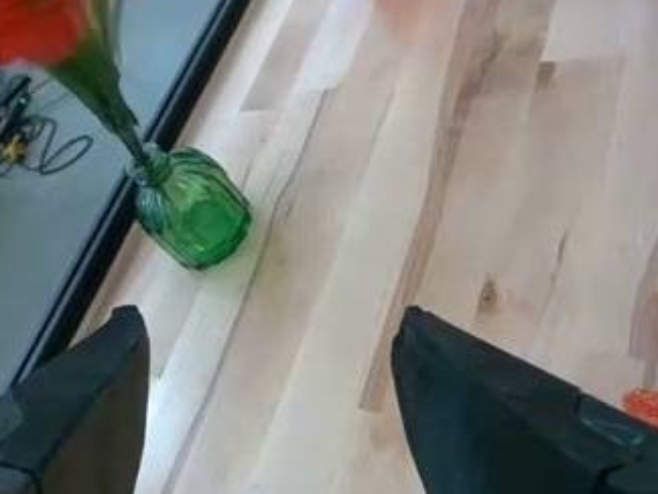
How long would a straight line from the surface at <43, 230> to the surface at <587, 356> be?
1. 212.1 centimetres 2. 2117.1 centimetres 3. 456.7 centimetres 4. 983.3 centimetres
1
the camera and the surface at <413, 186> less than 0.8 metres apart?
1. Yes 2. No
1
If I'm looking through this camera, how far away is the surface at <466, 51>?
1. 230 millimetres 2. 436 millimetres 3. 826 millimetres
2
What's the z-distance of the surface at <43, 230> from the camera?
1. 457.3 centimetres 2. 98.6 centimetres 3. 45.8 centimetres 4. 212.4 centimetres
4
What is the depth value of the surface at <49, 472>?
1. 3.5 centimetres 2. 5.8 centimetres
2
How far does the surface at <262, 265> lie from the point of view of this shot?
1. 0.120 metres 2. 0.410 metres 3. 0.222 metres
2
